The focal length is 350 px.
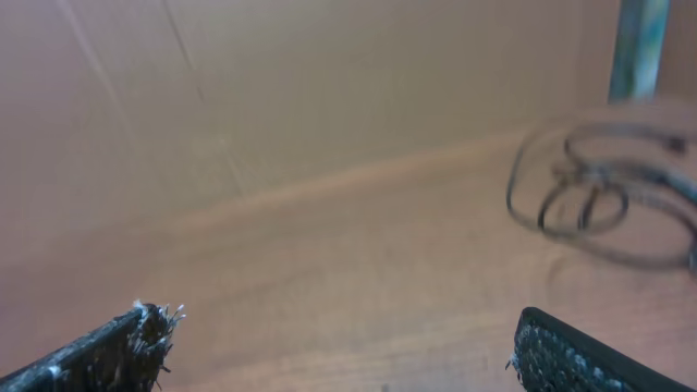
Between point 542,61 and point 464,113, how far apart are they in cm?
14.8

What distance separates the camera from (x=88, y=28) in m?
0.516

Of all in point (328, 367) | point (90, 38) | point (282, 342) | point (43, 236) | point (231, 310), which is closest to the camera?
point (328, 367)

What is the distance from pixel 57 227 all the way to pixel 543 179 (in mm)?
824

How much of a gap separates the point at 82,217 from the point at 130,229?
9.9 centimetres

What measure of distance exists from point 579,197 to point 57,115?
76.7 cm

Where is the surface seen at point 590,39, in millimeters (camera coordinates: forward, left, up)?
(568, -399, 251)

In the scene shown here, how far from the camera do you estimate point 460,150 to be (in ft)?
1.946

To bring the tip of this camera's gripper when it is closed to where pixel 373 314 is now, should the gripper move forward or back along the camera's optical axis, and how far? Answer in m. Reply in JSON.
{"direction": "forward", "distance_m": 0.233}

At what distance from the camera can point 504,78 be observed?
0.588 m

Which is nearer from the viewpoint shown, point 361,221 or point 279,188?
point 361,221

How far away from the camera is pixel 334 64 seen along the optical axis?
56.1 centimetres

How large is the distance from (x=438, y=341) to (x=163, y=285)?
1.152ft

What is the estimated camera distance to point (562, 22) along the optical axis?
0.553 m

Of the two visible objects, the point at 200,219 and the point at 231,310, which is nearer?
the point at 231,310

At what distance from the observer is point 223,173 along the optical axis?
629 millimetres

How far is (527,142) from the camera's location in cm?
56.1

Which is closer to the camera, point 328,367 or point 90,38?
point 328,367

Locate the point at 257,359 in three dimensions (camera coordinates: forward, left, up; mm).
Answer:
(313, 78, -148)

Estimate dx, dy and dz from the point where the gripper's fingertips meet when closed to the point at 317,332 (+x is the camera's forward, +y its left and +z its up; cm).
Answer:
(23.0, 2.5, -9.3)

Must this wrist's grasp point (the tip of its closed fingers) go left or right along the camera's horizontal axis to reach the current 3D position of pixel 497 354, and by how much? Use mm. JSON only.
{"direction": "right", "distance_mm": 114}

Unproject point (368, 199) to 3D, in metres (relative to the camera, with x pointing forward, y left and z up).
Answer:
(0.520, -0.034, -0.008)

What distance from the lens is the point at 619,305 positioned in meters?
0.274

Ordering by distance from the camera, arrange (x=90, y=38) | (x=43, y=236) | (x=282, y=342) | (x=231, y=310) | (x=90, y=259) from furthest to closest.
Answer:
(x=43, y=236)
(x=90, y=259)
(x=90, y=38)
(x=231, y=310)
(x=282, y=342)

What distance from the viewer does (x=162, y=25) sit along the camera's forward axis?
52.1 cm

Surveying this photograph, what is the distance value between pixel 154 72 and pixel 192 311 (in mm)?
380

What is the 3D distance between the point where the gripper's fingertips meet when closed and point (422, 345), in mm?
219
